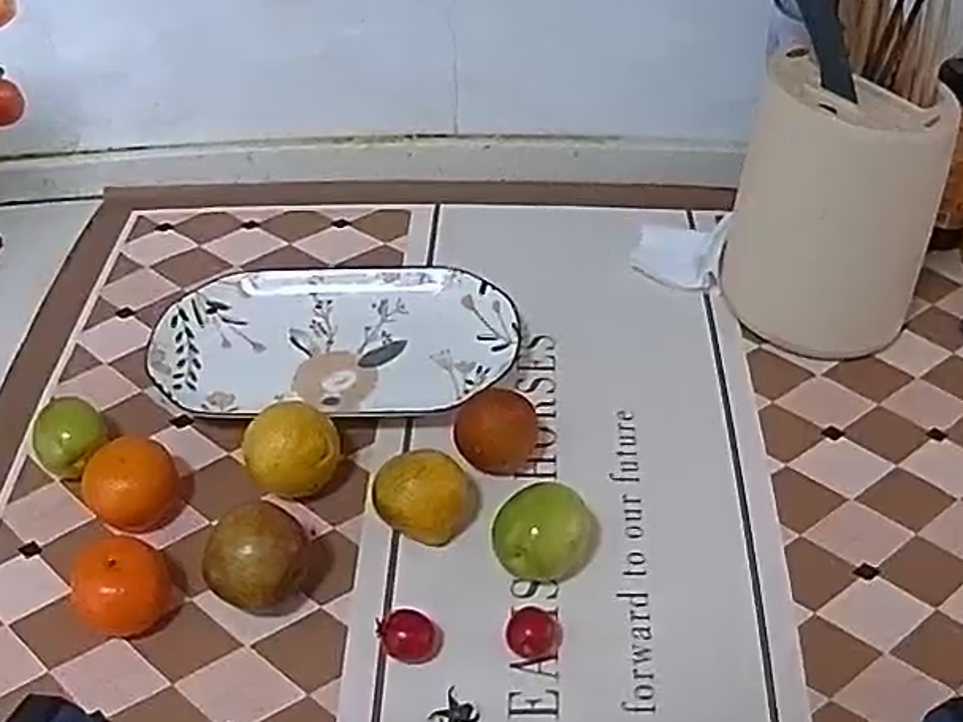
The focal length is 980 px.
At the same range, which of the green apple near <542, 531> or the beige container near <841, 187> would return fewer points to a depth camera?
[A] the beige container [B] the green apple
B
Holding which one near the lens would still let the robot see more of the scene, the green apple or the beige container near <841, 187>?
[A] the green apple [B] the beige container
A
